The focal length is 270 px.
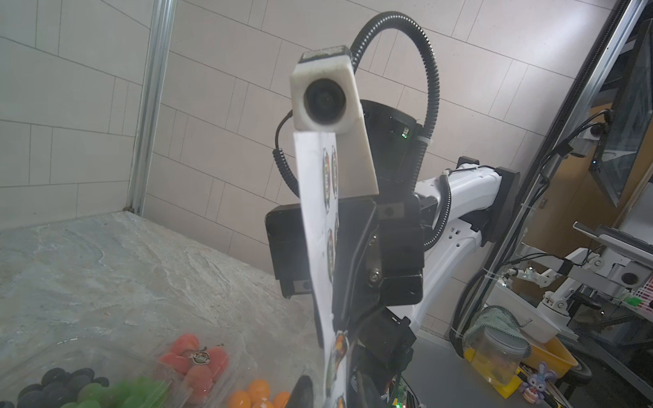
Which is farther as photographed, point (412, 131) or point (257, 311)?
point (257, 311)

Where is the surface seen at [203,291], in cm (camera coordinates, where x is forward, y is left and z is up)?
(55.9, 25.2, -17.1)

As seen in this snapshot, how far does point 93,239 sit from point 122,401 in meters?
0.474

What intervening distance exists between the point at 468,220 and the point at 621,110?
0.953 ft

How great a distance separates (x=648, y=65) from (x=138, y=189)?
3.732 ft

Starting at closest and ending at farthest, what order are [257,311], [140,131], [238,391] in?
[238,391]
[257,311]
[140,131]

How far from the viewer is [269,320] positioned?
0.540m

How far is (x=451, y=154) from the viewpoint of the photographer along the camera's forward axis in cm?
66.8

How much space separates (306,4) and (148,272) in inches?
26.02

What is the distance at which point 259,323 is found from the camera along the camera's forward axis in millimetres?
524

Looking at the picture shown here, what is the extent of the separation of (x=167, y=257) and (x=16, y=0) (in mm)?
473

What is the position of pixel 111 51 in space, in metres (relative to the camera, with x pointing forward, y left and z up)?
(0.655, 0.479, 0.317)

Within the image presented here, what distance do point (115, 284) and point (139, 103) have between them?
47.4 cm

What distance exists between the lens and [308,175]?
6.6cm

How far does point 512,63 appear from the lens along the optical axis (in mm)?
621

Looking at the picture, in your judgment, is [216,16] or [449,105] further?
[216,16]

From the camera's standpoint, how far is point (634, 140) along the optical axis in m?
0.515

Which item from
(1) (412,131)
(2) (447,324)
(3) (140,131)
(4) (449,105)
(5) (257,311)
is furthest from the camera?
(3) (140,131)

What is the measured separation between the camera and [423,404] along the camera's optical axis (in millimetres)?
458

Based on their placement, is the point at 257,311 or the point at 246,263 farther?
the point at 246,263

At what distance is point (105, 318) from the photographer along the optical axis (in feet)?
1.383

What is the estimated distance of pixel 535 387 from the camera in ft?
1.863

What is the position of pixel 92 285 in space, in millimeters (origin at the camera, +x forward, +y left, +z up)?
(472, 403, -133)
